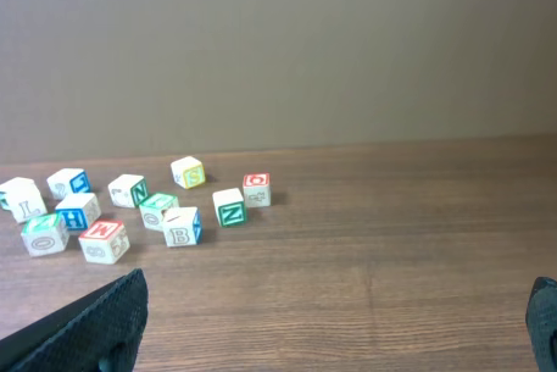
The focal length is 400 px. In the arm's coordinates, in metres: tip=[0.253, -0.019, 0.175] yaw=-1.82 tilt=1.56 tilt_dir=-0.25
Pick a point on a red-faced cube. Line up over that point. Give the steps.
Red-faced cube: pixel (104, 242)
Going straight down, the gripper lands: below the image
Gap right in the image ≈ -0.229 m
Gap up in the image ≈ 0.236 m
Image right, in the arm's axes = (cos(yaw), sin(yaw)) = (cos(-1.82), sin(-1.82)) = (-0.247, -0.969)
Image up, in the arm's axes = (-sin(yaw), cos(yaw)) = (0.969, -0.247)
Move = gap right · image right + gap up · image up = -0.229 · (-0.247, -0.969) + 0.236 · (0.969, -0.247) = (0.285, 0.164) m
New position = tip + move = (0.253, -0.019) + (0.285, 0.164) = (0.538, 0.145) m
Distance to move = √(0.285² + 0.164²) = 0.329 m
Already lined up (within 0.02 m)? 0.329 ≥ 0.02, so no
